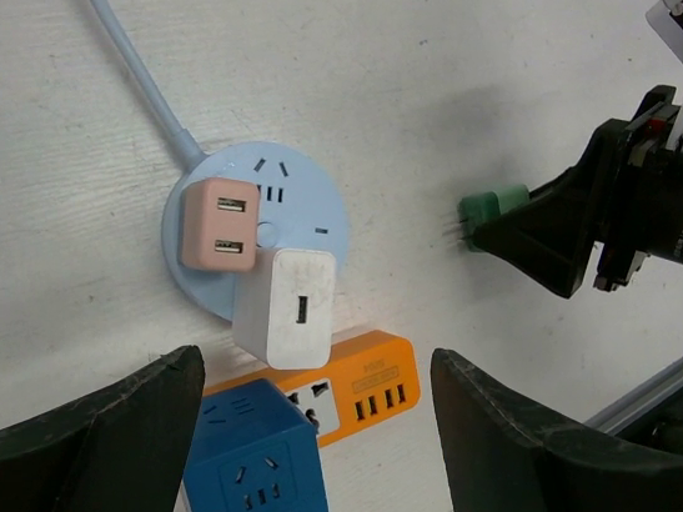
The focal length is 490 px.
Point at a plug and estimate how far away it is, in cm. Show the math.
Location: (221, 206)
Endpoints: (218, 269), (222, 178)
Apparent size = sqrt((222 - 218)^2 + (269 - 178)^2) = 91 px
True size ≈ 3.9 cm
Distance = focal length * true size / apparent size = 490 * 3.9 / 91 = 21.0 cm
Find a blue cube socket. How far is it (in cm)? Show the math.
Location: (255, 487)
Endpoints: (186, 495), (317, 454)
Apparent size = sqrt((317 - 186)^2 + (495 - 454)^2) = 137 px
True size ≈ 5.8 cm
Distance = focal length * true size / apparent size = 490 * 5.8 / 137 = 20.7 cm
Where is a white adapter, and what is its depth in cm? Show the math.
Location: (285, 296)
Endpoints: (279, 369), (287, 249)
Apparent size = sqrt((287 - 279)^2 + (369 - 249)^2) = 120 px
True size ≈ 5.3 cm
Distance = focal length * true size / apparent size = 490 * 5.3 / 120 = 21.6 cm
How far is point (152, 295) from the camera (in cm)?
27.2
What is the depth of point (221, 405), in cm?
24.0
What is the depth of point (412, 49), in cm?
32.9
